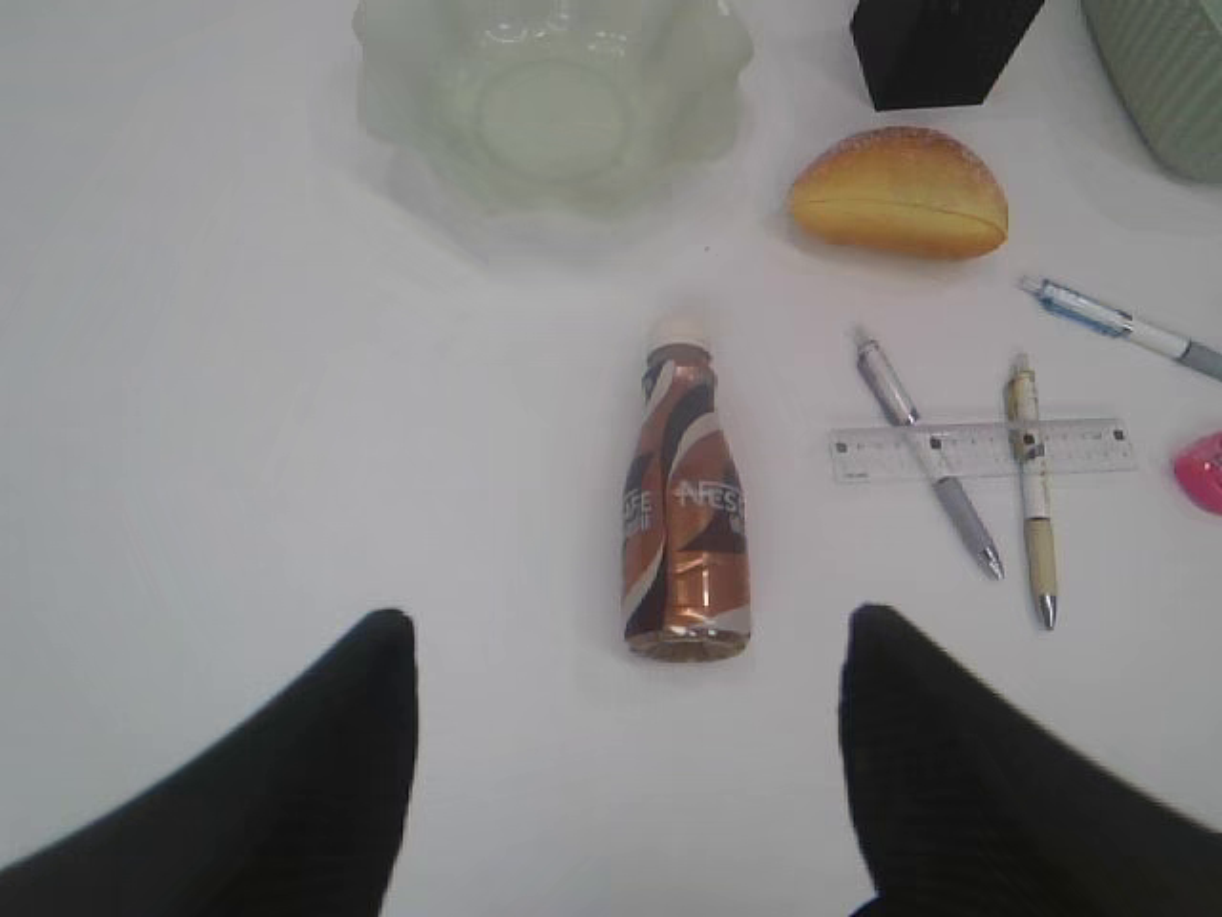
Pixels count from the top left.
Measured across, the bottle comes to 5.5 centimetres.
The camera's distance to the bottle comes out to 41.3 centimetres.
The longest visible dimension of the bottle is 15.4 centimetres.
